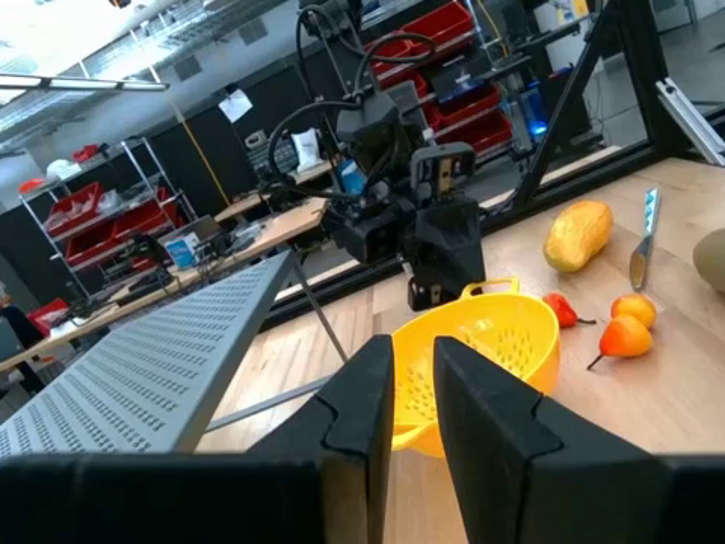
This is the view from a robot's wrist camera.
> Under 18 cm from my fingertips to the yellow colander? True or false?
False
